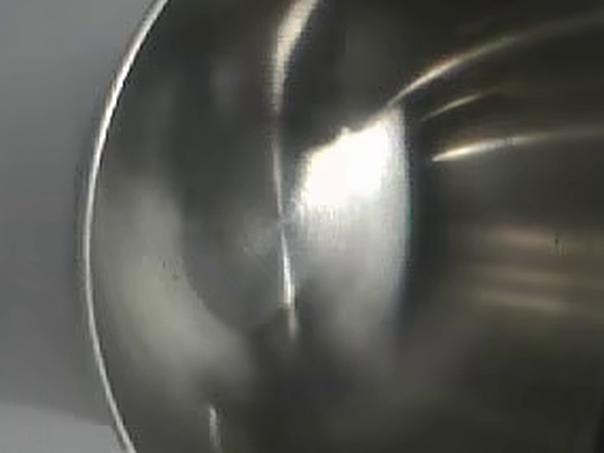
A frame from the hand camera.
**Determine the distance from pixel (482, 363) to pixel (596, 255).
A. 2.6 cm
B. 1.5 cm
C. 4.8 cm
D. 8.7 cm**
C

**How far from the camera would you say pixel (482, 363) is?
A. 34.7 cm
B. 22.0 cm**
A

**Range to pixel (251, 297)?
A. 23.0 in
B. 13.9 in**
B

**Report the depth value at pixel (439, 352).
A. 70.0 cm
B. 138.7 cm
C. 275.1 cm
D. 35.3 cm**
D

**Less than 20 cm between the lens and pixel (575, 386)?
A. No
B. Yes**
A

